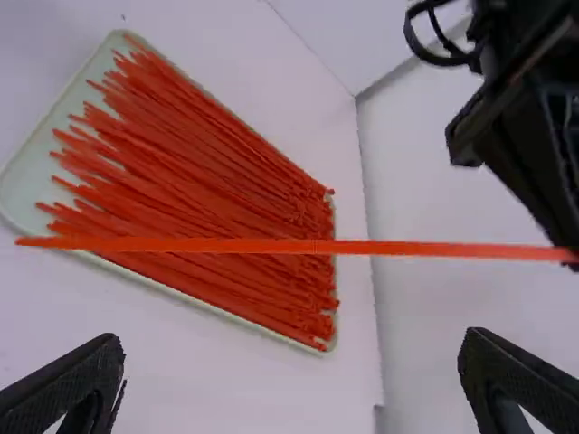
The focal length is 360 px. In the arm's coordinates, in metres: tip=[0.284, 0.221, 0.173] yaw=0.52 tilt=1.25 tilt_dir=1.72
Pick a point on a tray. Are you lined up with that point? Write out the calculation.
Tray: at (27, 194)
Spot straight below the gripper: (34, 419)
Gap right in the image ≈ -0.059 m
Gap up in the image ≈ 0.136 m
Image right, in the arm's axes = (cos(yaw), sin(yaw)) = (cos(0.52), sin(0.52)) = (0.868, 0.497)
Image up, in the arm's axes = (-sin(yaw), cos(yaw)) = (-0.497, 0.868)
Move = gap right × image right + gap up × image up = -0.059 × (0.868, 0.497) + 0.136 × (-0.497, 0.868) = (-0.119, 0.089) m
Target = tip + move = (0.284, 0.221) + (-0.119, 0.089) = (0.165, 0.310) m
Distance to move = √((-0.119)² + 0.089²) = 0.149 m
Lined up (within 0.02 m)? 0.149 ≥ 0.02, so no
